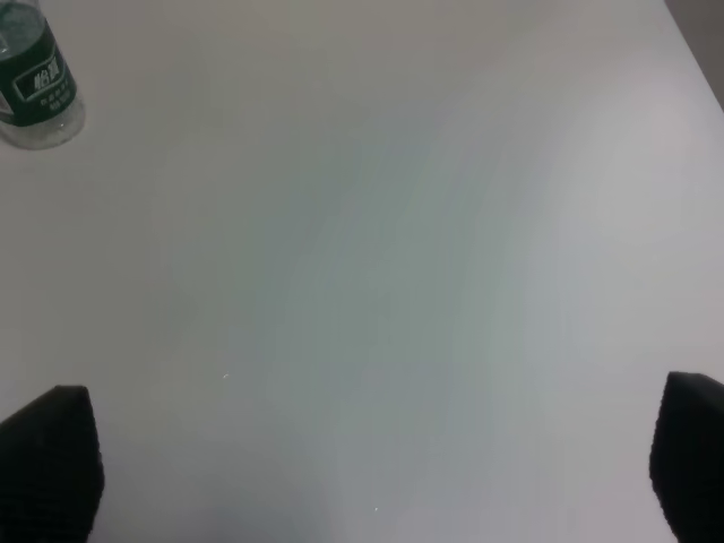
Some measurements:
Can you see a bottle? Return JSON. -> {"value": true}
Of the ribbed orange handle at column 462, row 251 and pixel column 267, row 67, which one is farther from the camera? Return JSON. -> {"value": null}
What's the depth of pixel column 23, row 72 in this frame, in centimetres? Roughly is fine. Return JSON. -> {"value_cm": 40}
